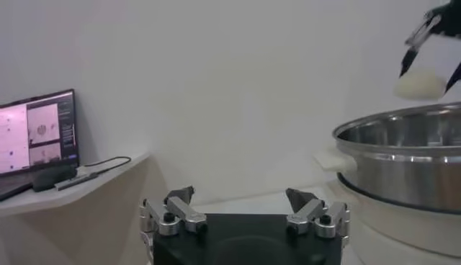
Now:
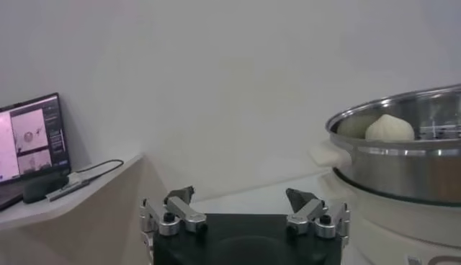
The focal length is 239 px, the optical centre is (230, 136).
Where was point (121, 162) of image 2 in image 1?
[128, 159]
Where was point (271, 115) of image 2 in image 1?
[279, 123]
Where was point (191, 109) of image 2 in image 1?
[200, 113]
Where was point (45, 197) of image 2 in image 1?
[53, 186]
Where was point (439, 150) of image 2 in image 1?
[445, 157]
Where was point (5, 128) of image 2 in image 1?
[20, 120]
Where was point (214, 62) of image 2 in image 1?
[226, 68]
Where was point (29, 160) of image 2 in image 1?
[39, 152]
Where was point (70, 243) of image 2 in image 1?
[71, 238]
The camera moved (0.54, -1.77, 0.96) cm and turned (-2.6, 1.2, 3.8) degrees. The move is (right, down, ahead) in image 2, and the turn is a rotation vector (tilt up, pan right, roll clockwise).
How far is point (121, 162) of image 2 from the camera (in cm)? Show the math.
In image 1: (128, 159)
Lens distortion: small
Corrected for the turn = (128, 159) rotated by (2.6, -1.2, -3.8) degrees = (124, 155)
Shift in y = 155 - 162 = -7 px, too small to triangulate
Estimated depth ~ 64.0 cm
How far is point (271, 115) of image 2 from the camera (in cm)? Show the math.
In image 1: (279, 123)
Lens distortion: small
Corrected for the turn = (279, 123) rotated by (2.6, -1.2, -3.8) degrees = (273, 109)
Shift in y = 109 - 115 = -6 px, too small to triangulate
Estimated depth ~ 70.8 cm
